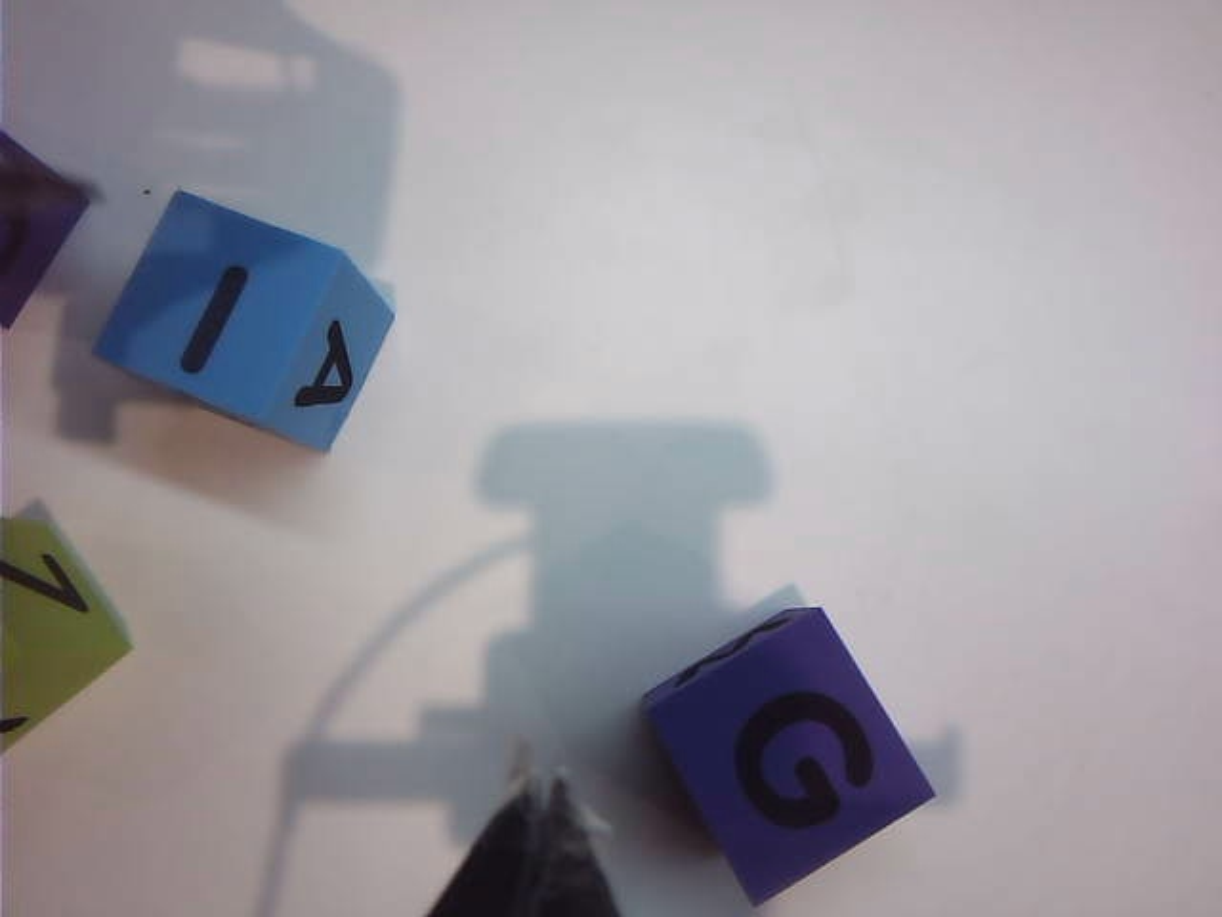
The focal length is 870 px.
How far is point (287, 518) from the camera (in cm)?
27.1
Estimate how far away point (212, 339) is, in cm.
22.8
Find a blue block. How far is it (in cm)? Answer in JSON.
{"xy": [239, 314], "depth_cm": 22.9}
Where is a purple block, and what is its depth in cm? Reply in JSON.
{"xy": [795, 765], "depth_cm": 20.7}
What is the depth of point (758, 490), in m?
0.270
